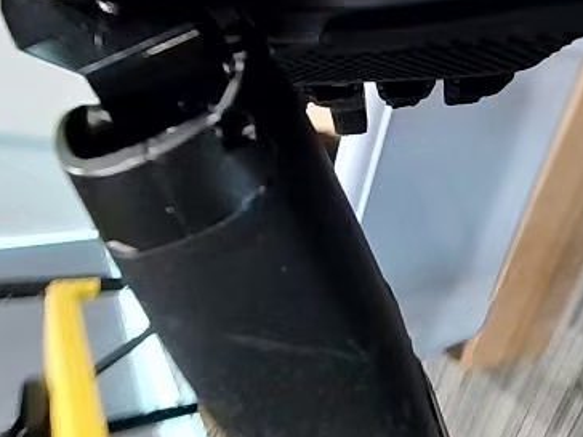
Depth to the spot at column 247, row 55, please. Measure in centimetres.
Depth: 6.1 centimetres.
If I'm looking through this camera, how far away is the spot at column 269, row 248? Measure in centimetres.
Roughly 6.7 centimetres from the viewpoint.
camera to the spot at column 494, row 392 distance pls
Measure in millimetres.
Close to 784 millimetres.
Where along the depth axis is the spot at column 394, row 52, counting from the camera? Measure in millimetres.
Estimated at 68 millimetres.
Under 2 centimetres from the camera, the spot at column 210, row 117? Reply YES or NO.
NO.
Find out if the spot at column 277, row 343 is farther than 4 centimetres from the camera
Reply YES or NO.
YES.
